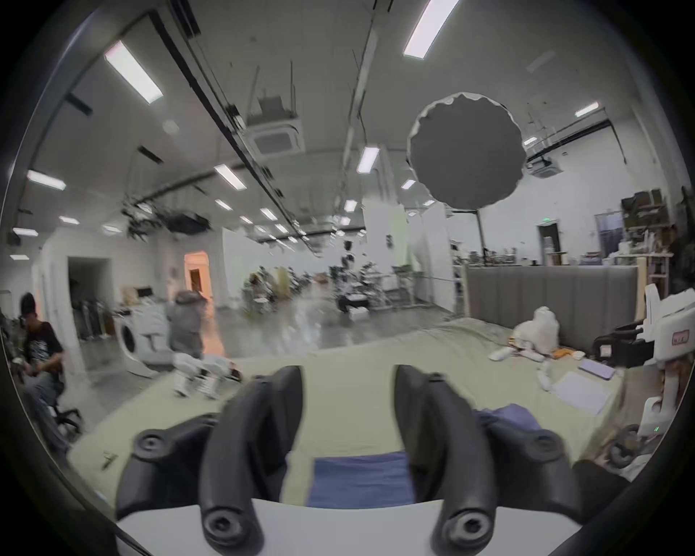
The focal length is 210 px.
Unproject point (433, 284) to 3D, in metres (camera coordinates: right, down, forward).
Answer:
(1.579, 0.108, 3.579)

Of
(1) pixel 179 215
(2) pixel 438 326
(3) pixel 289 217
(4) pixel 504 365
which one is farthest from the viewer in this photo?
(3) pixel 289 217

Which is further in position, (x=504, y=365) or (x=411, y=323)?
(x=411, y=323)

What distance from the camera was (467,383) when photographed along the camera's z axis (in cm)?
59.5

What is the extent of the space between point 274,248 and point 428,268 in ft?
18.57

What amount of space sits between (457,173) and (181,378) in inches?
77.67

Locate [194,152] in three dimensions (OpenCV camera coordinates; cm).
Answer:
(-456.8, -375.9, 422.2)

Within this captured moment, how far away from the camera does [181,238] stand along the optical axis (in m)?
5.83

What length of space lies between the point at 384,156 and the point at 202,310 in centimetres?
678.8

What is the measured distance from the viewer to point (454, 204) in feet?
4.29

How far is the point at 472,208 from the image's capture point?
4.193 feet

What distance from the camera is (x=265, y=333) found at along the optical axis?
11.651 feet

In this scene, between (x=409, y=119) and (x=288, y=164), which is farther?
(x=288, y=164)

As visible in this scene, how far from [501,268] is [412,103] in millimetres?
5467

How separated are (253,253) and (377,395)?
7.30 metres

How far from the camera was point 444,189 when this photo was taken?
49.39 inches

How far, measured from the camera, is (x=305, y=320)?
4275mm

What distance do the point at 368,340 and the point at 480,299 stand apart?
176.3cm

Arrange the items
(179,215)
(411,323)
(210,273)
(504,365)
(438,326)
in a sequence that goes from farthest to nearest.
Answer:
(210,273)
(179,215)
(411,323)
(438,326)
(504,365)

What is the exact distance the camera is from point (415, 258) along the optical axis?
415.9cm

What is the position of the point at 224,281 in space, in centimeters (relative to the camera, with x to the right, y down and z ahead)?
(-430.4, 11.5, 634.0)

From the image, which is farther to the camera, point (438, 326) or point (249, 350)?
point (249, 350)

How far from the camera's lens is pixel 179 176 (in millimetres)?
4881
